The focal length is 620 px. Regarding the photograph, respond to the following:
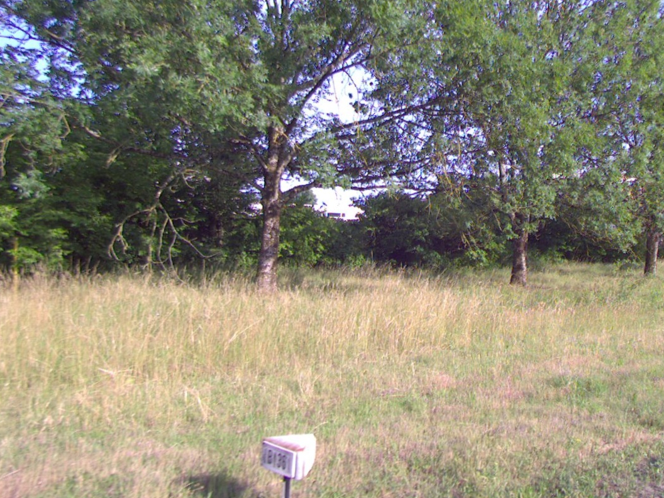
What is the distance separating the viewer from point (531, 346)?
31.0 feet

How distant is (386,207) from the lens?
27279 millimetres

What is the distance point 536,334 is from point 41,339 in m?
7.59

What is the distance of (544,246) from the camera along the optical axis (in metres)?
35.5

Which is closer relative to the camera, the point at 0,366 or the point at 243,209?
the point at 0,366

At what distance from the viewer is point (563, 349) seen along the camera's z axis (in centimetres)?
874

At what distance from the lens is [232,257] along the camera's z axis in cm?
2495

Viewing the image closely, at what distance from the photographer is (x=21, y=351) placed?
729 cm

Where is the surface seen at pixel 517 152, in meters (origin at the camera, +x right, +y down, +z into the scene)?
(4.64, -2.32, 15.18)

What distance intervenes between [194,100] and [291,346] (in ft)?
13.6

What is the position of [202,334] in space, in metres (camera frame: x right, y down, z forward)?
(-1.68, 1.09, 8.49)

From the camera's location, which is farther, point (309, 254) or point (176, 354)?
point (309, 254)

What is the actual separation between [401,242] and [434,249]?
5.85ft

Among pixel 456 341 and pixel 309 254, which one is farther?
pixel 309 254

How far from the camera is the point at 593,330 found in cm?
1118

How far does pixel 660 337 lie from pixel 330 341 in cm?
576

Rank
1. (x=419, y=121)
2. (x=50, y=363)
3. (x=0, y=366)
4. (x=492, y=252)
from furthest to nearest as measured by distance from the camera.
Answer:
(x=492, y=252)
(x=419, y=121)
(x=50, y=363)
(x=0, y=366)

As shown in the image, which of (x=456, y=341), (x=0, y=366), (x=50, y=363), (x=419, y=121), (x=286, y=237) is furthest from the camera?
(x=286, y=237)

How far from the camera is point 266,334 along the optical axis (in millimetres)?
8953

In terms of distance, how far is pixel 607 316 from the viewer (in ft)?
39.0

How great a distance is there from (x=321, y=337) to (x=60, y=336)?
3.20 m

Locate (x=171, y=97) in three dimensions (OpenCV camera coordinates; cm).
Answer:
(-238, -220, 977)

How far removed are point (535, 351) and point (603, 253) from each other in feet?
108
